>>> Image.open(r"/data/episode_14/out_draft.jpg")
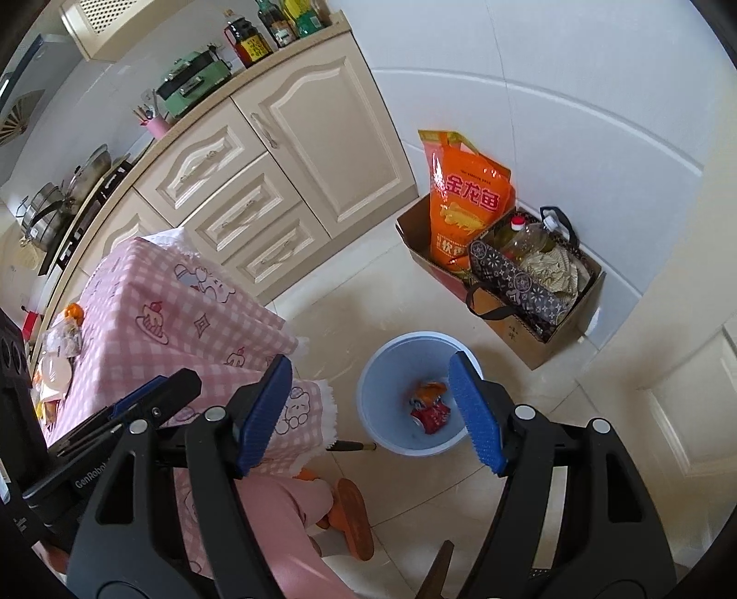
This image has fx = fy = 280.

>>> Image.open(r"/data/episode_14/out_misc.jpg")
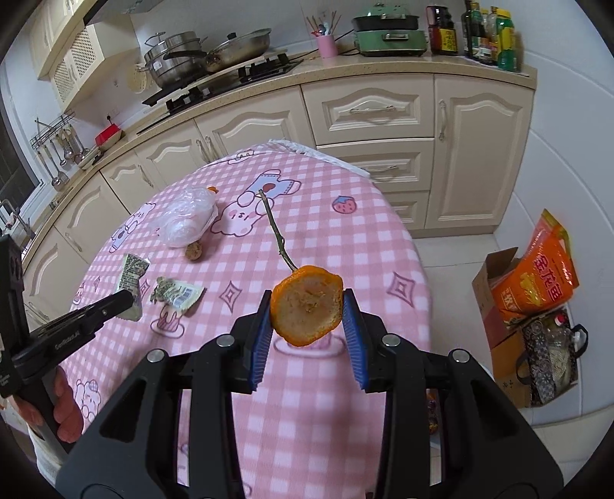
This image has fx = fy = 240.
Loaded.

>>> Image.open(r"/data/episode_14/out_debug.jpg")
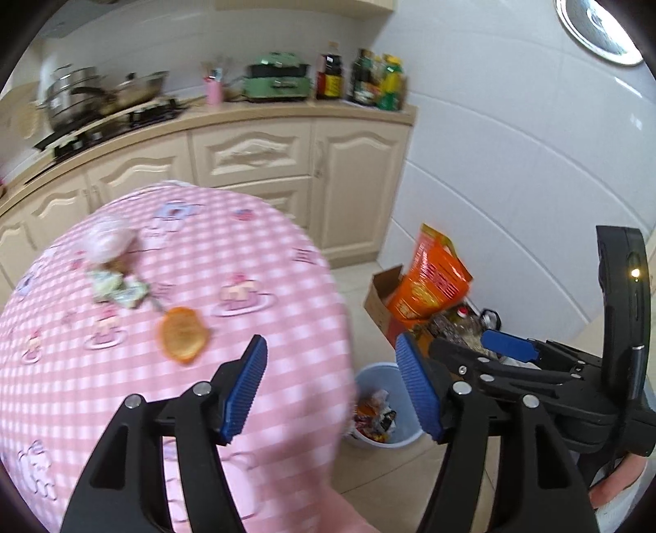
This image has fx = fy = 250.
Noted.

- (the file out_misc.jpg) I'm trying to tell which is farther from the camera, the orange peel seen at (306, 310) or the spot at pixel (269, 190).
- the spot at pixel (269, 190)
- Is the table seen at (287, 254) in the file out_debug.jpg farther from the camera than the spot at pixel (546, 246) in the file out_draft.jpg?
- no
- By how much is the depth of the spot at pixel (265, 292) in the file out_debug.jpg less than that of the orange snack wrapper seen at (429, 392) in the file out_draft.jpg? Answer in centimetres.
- 46.4 cm
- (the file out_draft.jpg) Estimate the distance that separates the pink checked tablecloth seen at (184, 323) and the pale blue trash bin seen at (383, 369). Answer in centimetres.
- 41.5 cm
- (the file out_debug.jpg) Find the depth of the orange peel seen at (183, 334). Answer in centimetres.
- 16.6 cm
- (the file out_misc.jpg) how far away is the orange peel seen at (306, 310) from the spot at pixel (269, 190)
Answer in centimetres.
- 23.4 cm
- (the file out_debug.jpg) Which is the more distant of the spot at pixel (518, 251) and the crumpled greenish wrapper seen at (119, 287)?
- the spot at pixel (518, 251)
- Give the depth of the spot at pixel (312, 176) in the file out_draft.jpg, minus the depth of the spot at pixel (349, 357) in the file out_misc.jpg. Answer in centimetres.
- 75.5 cm
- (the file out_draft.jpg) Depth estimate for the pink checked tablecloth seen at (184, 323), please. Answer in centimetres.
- 30.2 cm
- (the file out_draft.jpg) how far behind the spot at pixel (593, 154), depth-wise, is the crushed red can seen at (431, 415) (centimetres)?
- 34.3 cm
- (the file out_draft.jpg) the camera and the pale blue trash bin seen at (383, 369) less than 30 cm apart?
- no
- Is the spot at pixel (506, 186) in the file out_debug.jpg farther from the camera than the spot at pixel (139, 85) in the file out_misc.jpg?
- no
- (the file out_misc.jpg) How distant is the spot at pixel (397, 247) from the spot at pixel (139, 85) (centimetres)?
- 174.1 cm
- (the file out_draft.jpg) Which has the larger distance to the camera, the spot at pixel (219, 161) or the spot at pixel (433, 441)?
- the spot at pixel (219, 161)
